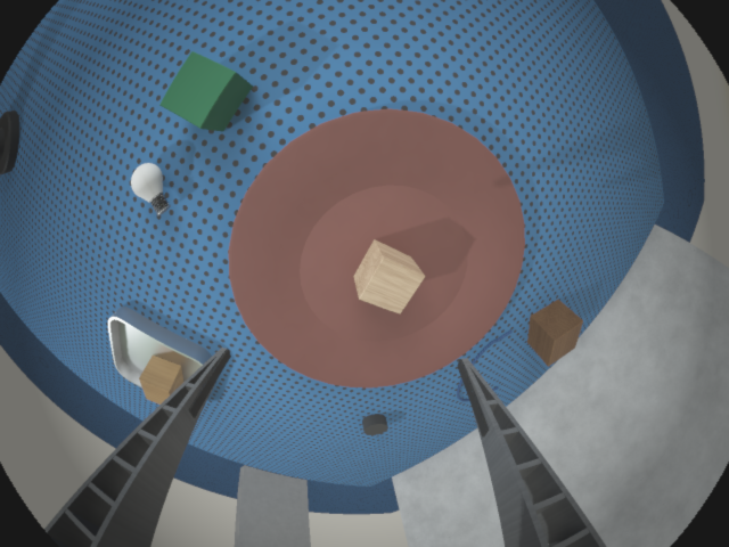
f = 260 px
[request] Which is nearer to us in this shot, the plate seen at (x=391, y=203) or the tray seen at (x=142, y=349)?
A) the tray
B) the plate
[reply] B
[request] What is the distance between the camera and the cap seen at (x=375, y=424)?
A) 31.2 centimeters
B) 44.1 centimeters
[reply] A
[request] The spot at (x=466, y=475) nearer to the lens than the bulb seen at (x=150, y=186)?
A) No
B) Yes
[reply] A
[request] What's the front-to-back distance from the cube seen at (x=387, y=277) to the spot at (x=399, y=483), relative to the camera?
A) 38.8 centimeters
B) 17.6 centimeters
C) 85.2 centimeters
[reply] A
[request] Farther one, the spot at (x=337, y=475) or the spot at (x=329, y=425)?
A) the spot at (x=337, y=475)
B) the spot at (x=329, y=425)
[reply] A
